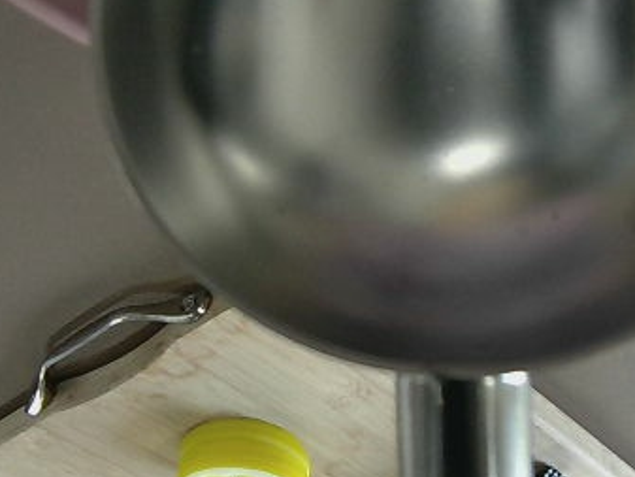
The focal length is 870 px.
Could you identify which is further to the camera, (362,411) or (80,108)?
(362,411)

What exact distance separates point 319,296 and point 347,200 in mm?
13

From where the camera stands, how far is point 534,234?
101 mm

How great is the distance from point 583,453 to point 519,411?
1.036 ft

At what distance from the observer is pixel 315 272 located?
0.106m

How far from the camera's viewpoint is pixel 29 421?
0.400 m

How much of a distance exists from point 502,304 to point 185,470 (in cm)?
30.6

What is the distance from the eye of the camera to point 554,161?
0.327 feet

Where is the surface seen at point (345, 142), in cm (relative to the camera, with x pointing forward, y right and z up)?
(10.1, 0.3, 1.1)

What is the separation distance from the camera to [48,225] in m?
0.329

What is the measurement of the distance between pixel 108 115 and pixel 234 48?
0.076 ft

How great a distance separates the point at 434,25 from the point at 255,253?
1.38 inches

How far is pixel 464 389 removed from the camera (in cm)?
10.5

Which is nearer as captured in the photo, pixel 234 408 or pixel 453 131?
pixel 453 131

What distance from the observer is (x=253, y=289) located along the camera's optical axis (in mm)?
111

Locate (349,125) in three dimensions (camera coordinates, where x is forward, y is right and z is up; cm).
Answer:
(10.0, 0.4, 1.3)

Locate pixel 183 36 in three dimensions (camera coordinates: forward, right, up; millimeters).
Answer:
(106, -16, 24)

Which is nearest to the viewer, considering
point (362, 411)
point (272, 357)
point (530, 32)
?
point (530, 32)

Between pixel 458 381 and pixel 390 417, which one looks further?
pixel 390 417

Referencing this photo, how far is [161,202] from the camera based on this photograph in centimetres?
11.3

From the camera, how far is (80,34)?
0.502 feet

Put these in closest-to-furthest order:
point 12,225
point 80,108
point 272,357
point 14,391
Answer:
point 80,108 → point 12,225 → point 272,357 → point 14,391

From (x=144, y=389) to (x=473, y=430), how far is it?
11.16 inches
